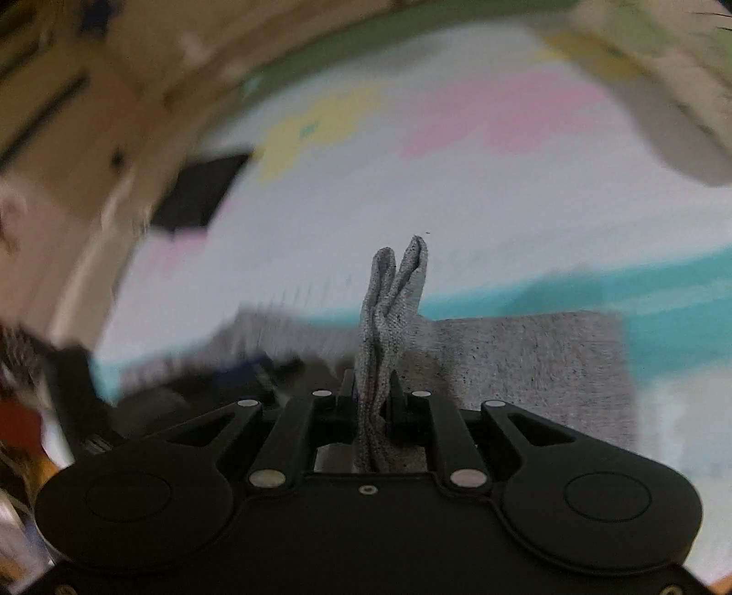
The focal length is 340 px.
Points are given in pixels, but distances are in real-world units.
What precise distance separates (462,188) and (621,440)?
0.298 meters

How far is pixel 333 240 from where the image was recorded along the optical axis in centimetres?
40.8

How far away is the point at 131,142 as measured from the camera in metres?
1.053

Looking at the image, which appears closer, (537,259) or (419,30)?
(537,259)

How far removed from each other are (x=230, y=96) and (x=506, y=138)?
1139 mm

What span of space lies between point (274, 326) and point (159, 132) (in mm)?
1242

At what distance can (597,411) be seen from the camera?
19.8 cm

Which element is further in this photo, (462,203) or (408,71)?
(408,71)

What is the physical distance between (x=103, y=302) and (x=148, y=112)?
1.009 m

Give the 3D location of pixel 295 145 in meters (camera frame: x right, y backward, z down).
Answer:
(-0.144, -0.592, -0.313)

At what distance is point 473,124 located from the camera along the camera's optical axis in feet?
1.318

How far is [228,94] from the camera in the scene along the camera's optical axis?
3.412ft

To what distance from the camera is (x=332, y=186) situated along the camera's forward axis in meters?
0.464

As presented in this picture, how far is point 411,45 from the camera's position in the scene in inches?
25.22

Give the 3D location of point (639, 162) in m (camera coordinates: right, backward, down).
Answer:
(0.296, -0.264, -0.161)

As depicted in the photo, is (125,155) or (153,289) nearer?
(153,289)

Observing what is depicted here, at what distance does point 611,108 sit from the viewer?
312 mm

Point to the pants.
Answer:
(393, 293)
